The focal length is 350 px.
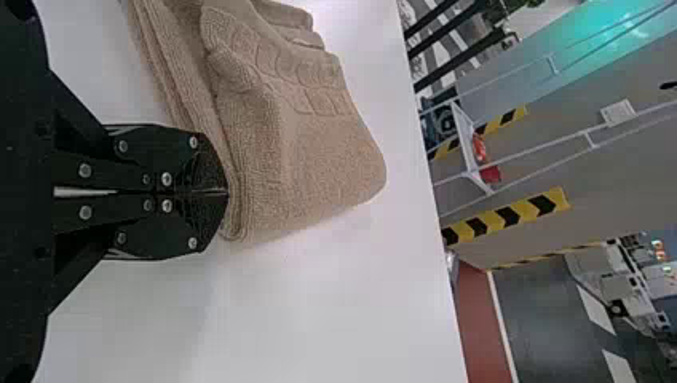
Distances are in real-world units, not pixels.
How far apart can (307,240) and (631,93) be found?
2178 mm

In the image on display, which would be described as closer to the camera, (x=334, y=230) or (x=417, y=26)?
(x=334, y=230)

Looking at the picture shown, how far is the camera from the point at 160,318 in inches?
7.62

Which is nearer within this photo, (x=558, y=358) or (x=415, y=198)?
(x=415, y=198)

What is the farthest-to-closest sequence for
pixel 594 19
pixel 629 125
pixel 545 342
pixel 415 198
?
1. pixel 545 342
2. pixel 594 19
3. pixel 629 125
4. pixel 415 198

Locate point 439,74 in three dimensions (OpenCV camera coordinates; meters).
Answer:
(0.581, -0.701, 2.090)

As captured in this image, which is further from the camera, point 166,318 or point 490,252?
point 490,252

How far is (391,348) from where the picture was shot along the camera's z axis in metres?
0.315

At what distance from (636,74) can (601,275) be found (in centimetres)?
561.3

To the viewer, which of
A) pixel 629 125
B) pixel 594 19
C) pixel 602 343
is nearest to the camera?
pixel 629 125

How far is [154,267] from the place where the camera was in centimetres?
20.0

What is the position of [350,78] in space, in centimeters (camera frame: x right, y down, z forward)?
(0.9, -14.9, 46.6)

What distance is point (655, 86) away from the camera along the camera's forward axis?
1.704 m

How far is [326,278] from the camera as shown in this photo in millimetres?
294

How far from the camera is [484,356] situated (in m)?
2.303

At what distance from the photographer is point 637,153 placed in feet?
5.399

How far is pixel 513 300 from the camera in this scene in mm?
3044

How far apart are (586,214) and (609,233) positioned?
0.373 metres

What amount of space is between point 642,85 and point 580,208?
2.241 ft

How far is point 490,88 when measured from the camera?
7.807 ft

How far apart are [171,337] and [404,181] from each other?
1.093ft

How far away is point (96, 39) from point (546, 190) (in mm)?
2093

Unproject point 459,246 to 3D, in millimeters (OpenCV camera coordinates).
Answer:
(758, 372, 2277)
